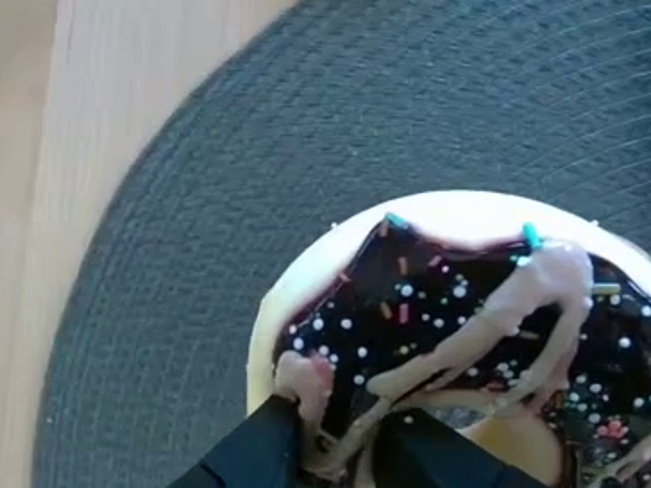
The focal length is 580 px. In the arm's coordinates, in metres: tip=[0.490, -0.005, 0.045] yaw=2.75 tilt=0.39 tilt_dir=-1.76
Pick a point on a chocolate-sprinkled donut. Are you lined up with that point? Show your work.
Chocolate-sprinkled donut: at (494, 395)
Spot straight below the gripper: (337, 421)
Gap right in the image ≈ 0.023 m
Gap up in the image ≈ 0.006 m
Image right, in the arm's axes = (cos(yaw), sin(yaw)) = (cos(2.75), sin(2.75)) = (-0.924, 0.382)
Image up, in the arm's axes = (-sin(yaw), cos(yaw)) = (-0.382, -0.924)
Move = gap right * image right + gap up * image up = 0.023 * (-0.924, 0.382) + 0.006 * (-0.382, -0.924) = (-0.024, 0.003) m
New position = tip + move = (0.490, -0.005) + (-0.024, 0.003) = (0.466, -0.002) m
Length of the move = sqrt((-0.024)^2 + 0.003^2) = 0.024 m
Lined up (within 0.02 m)? 0.024 >= 0.02, so no
